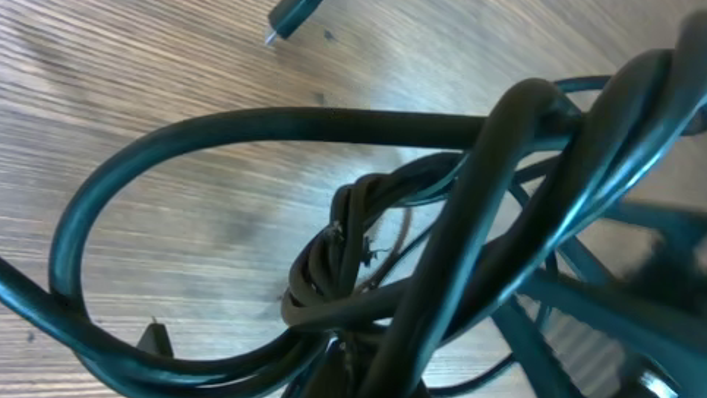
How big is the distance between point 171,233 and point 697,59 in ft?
0.731

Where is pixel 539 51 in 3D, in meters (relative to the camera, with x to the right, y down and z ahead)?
(0.128, -0.101, 0.321)

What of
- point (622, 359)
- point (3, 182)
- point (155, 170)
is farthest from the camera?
point (155, 170)

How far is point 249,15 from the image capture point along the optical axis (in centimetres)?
21.9

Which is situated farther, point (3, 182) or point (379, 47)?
point (379, 47)

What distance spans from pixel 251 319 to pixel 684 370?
8.56 inches

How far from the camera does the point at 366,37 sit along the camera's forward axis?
25.3cm

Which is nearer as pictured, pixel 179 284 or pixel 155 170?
pixel 155 170

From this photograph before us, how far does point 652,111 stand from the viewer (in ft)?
0.247

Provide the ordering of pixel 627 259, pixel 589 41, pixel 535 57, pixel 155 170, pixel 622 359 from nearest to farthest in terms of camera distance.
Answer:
pixel 622 359
pixel 155 170
pixel 535 57
pixel 589 41
pixel 627 259

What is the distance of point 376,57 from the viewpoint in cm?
26.0

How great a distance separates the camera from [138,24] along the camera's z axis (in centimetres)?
19.9

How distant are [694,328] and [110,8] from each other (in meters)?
0.232

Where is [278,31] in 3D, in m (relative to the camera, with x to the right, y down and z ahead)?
(-0.036, -0.080, 0.228)

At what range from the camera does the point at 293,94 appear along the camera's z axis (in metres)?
0.243

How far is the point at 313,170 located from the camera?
266 mm

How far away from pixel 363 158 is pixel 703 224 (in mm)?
170

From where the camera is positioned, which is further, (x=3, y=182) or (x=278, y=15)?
(x=278, y=15)

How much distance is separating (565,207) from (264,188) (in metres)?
0.199

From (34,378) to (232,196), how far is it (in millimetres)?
126

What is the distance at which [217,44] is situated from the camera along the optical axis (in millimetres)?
217

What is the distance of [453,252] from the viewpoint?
69 millimetres

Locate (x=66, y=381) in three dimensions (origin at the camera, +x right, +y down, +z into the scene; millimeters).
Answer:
(-142, 91, 240)
